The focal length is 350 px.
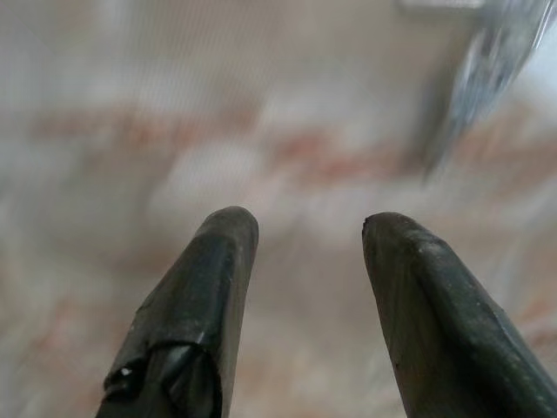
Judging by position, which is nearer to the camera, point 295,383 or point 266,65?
point 266,65

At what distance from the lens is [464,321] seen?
0.06 metres

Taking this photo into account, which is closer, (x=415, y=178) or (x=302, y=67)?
(x=302, y=67)

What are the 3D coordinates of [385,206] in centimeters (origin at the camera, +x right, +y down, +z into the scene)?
(4.7, 0.2, 14.5)

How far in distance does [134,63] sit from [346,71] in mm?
66

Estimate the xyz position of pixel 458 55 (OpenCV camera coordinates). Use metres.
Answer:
(0.061, -0.049, 0.113)

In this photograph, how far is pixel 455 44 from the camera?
111mm

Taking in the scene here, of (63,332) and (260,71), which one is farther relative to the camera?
(63,332)

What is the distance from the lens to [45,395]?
0.586 ft

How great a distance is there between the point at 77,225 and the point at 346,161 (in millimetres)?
103

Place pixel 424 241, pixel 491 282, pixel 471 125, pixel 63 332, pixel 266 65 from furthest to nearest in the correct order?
1. pixel 491 282
2. pixel 63 332
3. pixel 471 125
4. pixel 266 65
5. pixel 424 241

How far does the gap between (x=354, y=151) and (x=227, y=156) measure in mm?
47

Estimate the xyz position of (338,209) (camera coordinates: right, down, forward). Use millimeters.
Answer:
(26, 3, 142)

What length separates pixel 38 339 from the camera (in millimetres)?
156

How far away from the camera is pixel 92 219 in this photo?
0.13m

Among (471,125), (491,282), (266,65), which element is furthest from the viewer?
(491,282)

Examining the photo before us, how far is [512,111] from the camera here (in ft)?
0.42

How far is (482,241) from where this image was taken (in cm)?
16.7

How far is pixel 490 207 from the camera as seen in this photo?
155 millimetres

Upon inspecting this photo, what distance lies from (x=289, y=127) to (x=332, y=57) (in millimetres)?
27

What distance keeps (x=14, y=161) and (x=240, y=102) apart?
7.6 centimetres

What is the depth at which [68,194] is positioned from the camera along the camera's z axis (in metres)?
0.12

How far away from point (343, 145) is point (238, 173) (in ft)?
0.13
